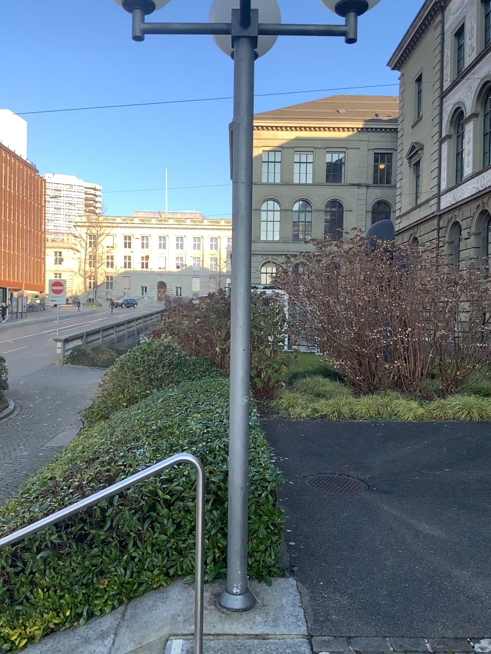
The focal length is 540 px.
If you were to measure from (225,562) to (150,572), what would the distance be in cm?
53

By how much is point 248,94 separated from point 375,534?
3.17 meters

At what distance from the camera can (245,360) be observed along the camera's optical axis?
119 inches

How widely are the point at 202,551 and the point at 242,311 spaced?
154cm

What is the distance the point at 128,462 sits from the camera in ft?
13.3

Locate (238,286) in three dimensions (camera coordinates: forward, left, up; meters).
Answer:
(2.99, 0.04, 0.19)

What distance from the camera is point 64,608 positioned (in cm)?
333

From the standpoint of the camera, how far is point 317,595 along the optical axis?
10.3ft

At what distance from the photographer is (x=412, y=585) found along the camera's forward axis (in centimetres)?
326

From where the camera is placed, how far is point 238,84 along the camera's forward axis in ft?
9.70

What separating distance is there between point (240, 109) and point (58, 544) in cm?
289

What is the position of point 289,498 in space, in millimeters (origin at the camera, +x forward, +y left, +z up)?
(4875, -399, -1600)

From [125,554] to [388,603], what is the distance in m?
1.60

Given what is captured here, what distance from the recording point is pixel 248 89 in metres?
2.94

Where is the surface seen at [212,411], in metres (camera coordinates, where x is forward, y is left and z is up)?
(4.99, 0.30, -0.84)

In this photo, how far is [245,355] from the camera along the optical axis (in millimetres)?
3012

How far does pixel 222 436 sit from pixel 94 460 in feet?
3.31

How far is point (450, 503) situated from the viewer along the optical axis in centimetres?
468
